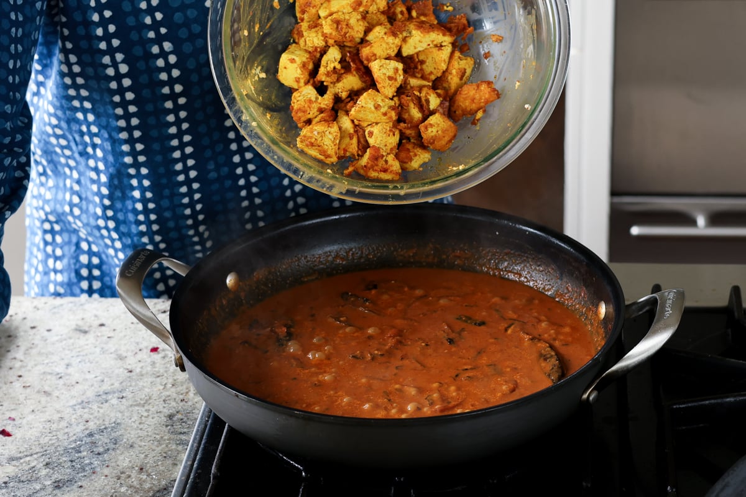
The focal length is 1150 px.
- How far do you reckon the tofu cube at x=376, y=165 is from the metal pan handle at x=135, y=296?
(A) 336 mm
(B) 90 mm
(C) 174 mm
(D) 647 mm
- (C) 174 mm
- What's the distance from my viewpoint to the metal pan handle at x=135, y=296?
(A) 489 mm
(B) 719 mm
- (B) 719 mm
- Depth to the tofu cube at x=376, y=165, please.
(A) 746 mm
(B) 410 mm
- (A) 746 mm
